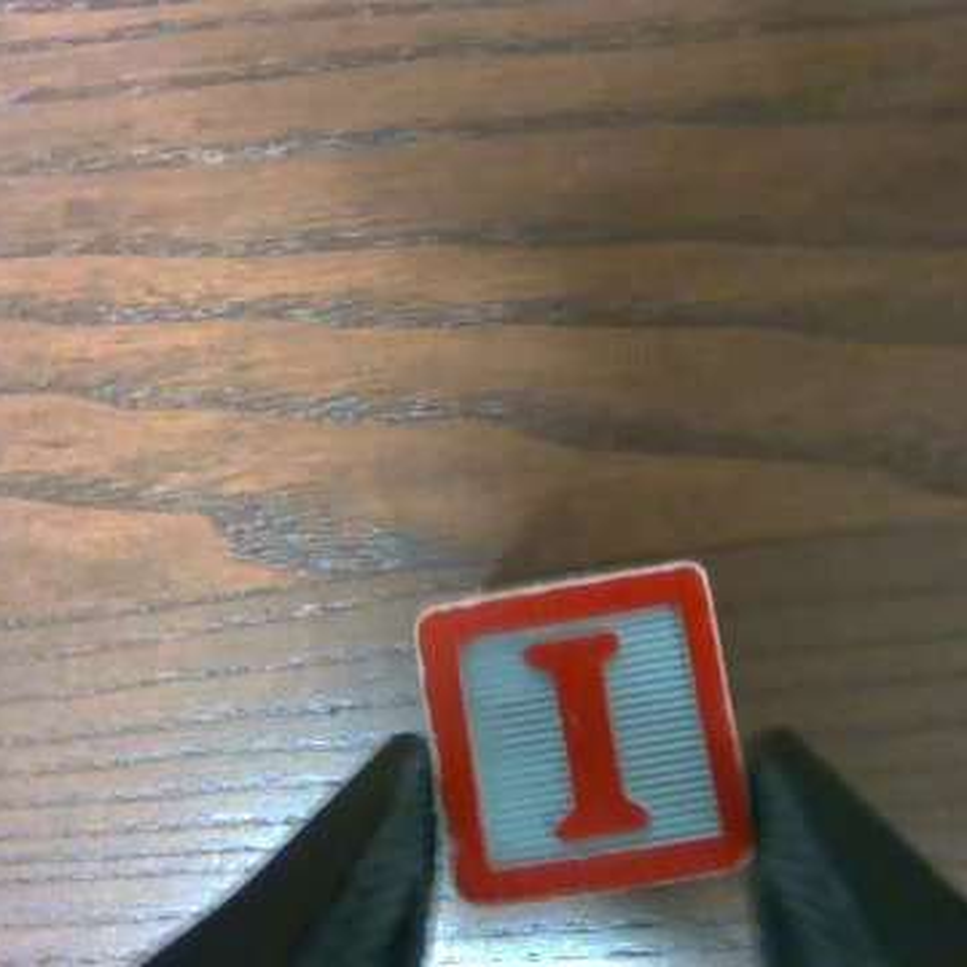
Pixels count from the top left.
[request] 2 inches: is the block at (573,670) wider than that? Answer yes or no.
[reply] No.
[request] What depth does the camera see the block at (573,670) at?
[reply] 3.4 inches, roughly.
